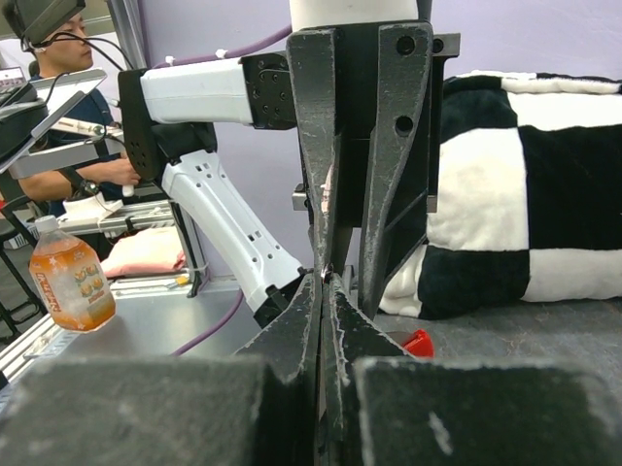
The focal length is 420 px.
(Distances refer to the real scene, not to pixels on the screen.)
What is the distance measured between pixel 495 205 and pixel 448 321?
0.185 meters

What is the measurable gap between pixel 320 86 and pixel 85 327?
0.702m

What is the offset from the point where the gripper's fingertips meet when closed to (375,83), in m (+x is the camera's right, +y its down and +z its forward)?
(0.024, -0.083, 0.033)

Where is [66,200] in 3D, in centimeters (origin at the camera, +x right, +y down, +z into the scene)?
(-75.7, -10.1, 132.7)

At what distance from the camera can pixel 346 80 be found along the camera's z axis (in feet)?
0.613

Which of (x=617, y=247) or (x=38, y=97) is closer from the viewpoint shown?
(x=617, y=247)

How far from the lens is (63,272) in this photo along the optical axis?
0.681m

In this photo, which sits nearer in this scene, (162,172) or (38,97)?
(162,172)

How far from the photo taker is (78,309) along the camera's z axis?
70.5cm

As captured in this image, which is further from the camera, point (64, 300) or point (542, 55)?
point (64, 300)

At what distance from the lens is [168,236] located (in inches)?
40.53

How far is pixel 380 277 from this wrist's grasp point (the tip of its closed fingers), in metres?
0.028

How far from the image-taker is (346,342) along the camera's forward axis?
85 mm

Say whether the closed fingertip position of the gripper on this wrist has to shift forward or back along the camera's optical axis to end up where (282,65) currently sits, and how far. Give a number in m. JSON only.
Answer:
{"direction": "forward", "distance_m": 0.157}

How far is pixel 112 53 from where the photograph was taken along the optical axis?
70.1 centimetres

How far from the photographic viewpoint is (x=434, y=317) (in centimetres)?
60.8

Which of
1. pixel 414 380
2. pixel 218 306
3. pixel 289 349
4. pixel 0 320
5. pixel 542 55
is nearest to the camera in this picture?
pixel 414 380

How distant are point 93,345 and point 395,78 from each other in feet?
2.302

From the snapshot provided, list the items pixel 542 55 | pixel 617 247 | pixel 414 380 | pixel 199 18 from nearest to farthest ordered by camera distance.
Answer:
pixel 414 380 < pixel 617 247 < pixel 542 55 < pixel 199 18

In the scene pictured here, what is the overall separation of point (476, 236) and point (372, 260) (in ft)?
1.374

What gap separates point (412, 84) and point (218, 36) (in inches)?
23.56

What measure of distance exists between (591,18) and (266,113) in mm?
556

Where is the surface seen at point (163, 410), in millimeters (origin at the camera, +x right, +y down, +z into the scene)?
(-11, 13, 31)

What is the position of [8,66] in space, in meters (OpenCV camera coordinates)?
(-2.779, -1.532, 3.950)

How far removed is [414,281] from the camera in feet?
1.998

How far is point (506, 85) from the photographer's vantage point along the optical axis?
55.4cm

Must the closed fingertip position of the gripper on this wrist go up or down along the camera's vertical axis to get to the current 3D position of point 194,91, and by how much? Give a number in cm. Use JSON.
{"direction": "up", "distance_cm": 15.1}
